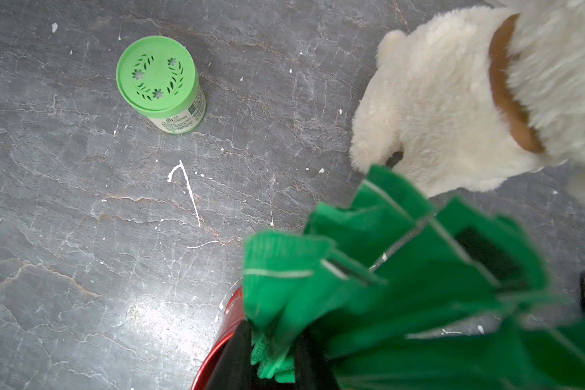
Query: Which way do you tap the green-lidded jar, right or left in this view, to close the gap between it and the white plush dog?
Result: right
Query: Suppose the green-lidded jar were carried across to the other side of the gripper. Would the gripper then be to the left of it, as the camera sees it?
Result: yes
